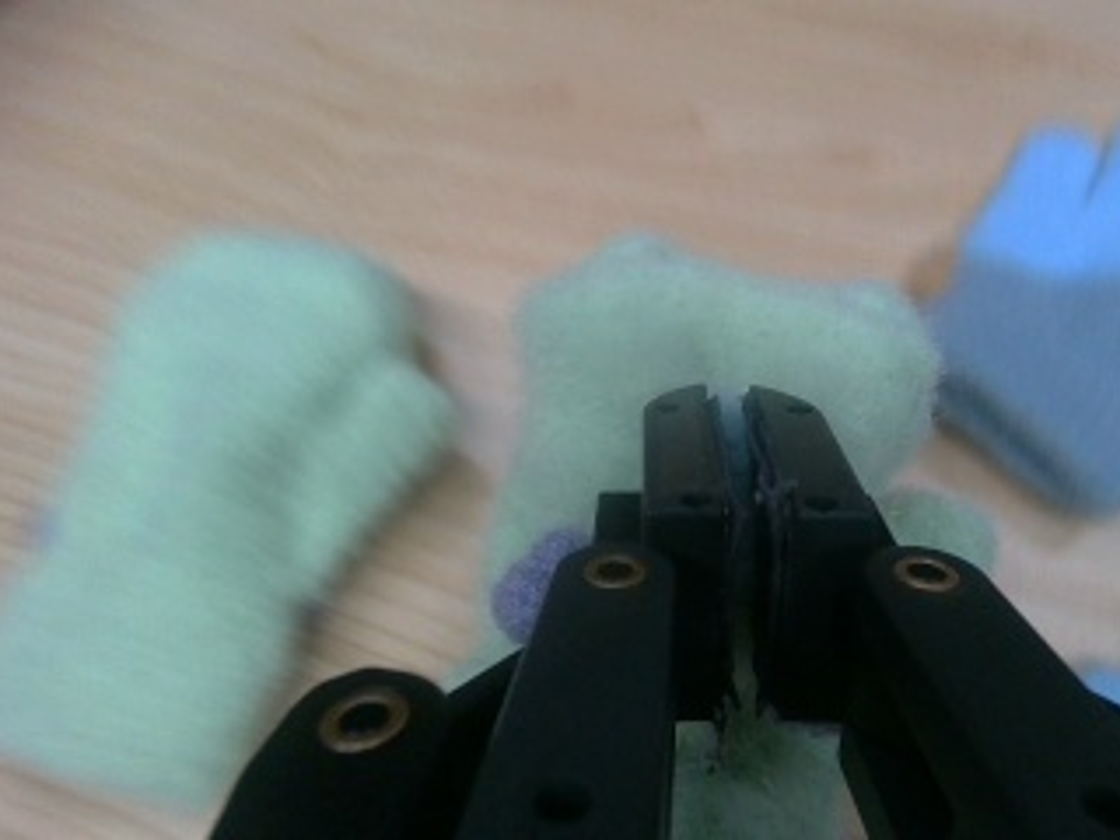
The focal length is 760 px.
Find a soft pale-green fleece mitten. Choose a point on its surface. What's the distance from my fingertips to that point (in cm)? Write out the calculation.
Where the fingertips would meet: pixel (710, 463), depth ≈ 11.2 cm
Soft pale-green fleece mitten: pixel (271, 418), depth ≈ 14.7 cm
Forward = object depth - fingertip depth = 14.7 - 11.2 = 3.5 cm
Right of the fingertips ≈ -8.2 cm
Down from the fingertips ≈ -0.7 cm
Straight-line distance = sqrt(forward^2 + right^2 + down^2) = sqrt(3.5^2 + (-8.2)^2 + (-0.7)^2) = 8.9 cm
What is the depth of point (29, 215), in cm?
20.9
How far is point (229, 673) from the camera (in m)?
0.135
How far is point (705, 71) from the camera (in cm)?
23.3
